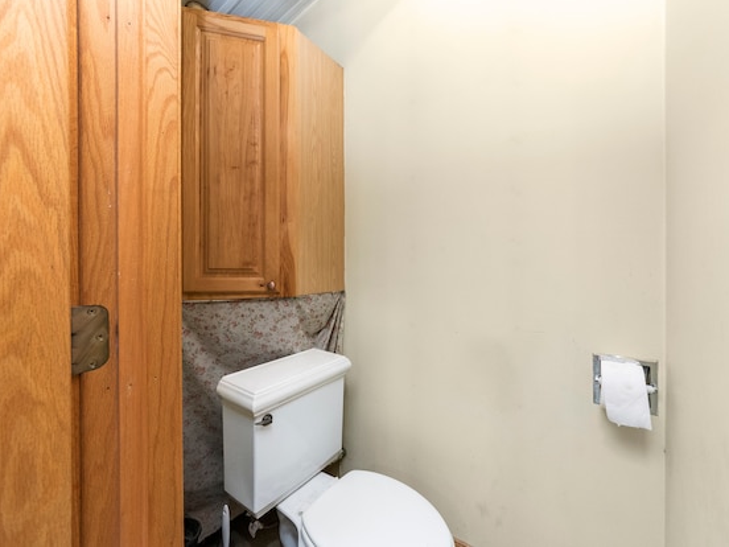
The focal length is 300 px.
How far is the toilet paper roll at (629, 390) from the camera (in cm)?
78.5
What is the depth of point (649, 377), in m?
0.813
